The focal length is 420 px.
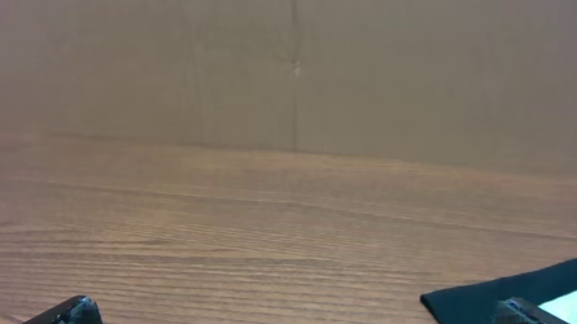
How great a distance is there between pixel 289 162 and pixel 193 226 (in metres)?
0.20

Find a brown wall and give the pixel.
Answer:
(300, 38)

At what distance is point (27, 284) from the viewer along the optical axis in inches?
14.97

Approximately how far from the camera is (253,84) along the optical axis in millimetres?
612

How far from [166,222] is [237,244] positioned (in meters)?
0.10

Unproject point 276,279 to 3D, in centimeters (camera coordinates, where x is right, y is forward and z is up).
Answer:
(-1.0, 38.6, -10.8)

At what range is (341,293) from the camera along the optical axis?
36.8cm

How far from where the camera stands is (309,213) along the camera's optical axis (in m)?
0.49

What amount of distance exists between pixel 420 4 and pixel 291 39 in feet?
0.56

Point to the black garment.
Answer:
[533,296]

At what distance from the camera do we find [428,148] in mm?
600

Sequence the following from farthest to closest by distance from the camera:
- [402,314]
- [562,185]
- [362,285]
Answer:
[562,185] → [362,285] → [402,314]

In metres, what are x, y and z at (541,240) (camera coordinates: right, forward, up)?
(0.267, 0.436, -0.083)

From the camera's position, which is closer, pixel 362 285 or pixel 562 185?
pixel 362 285

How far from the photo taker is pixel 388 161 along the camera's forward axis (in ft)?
2.03

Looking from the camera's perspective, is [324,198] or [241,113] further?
[241,113]

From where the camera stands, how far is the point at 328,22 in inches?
21.83

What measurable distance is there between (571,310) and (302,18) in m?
0.44

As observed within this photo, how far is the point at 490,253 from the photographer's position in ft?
1.37
